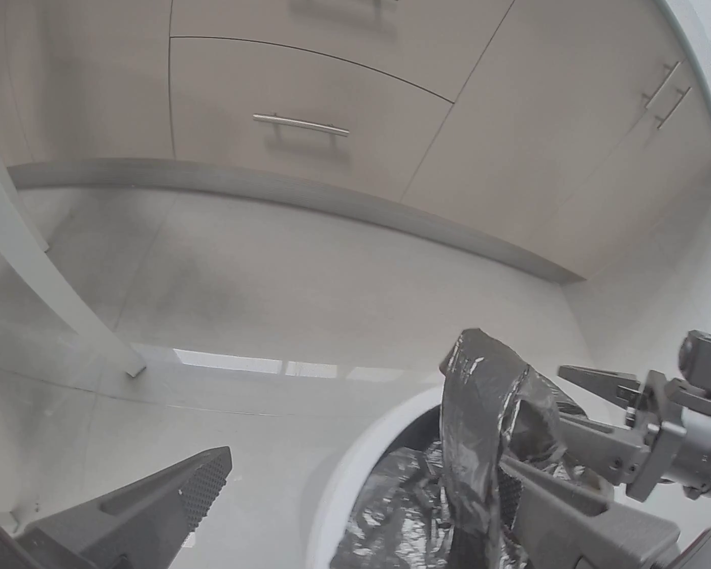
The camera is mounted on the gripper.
**Question:** How much distance separates the camera from the spot at 170,376 (cm)? Digits only.
**Answer:** 30.7

**Question:** In this picture, how far from the camera is the spot at 301,104 (cm)? Digits only.
**Answer:** 38.5

**Question:** The spot at 439,99: how much farther than the spot at 126,339 (cm)? Digits only.
**Answer:** 7.1

**Question:** How far does the spot at 514,296 lie from the point of view of this shot (cm)? Digits only.
**Answer:** 71.1

